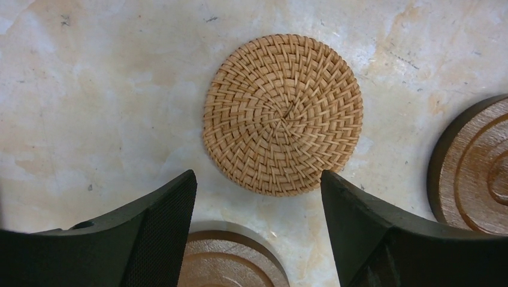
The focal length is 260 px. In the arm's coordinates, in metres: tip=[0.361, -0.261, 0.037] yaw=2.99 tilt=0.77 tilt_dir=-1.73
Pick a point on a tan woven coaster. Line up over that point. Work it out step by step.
Tan woven coaster: at (281, 133)
Where the gripper would land: (258, 172)
Offset right in the picture ≈ 0.014 m
Offset up in the picture ≈ 0.024 m
Picture right, in the arm's axes = (cos(yaw), sin(yaw)) = (cos(2.99), sin(2.99)) = (-0.989, 0.151)
Picture up, in the arm's axes = (-sin(yaw), cos(yaw)) = (-0.151, -0.989)
Move = offset right × picture right + offset up × picture up = 0.014 × (-0.989, 0.151) + 0.024 × (-0.151, -0.989) = (-0.017, -0.022) m
Goal = tip + move = (0.361, -0.261) + (-0.017, -0.022) = (0.344, -0.283) m
Distance to move = √((-0.017)² + (-0.022)²) = 0.028 m
Lined up before moving (within 0.02 m)? 0.028 ≥ 0.02, so no
